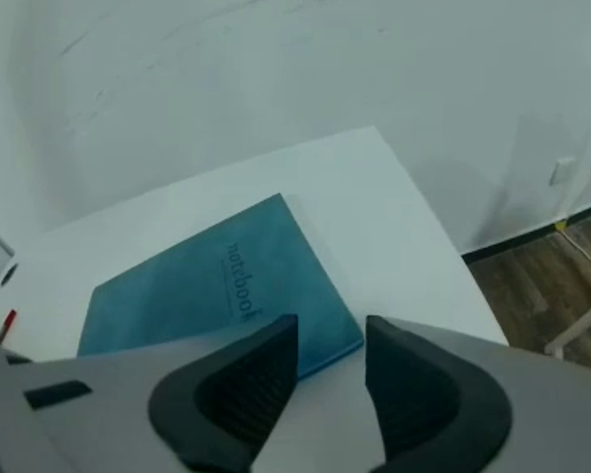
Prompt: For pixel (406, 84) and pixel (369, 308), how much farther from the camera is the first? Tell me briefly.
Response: Estimated 25.6 centimeters.

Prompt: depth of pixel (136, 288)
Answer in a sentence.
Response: I'd say 18.6 centimeters.

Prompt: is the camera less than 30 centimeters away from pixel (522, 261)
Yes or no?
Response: No

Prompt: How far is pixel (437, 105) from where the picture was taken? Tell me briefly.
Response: 41.4 centimeters from the camera.

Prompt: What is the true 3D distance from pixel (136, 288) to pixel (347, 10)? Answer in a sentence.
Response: My estimate is 49.3 centimeters.

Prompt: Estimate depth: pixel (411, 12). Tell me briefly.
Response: About 29.1 centimeters.

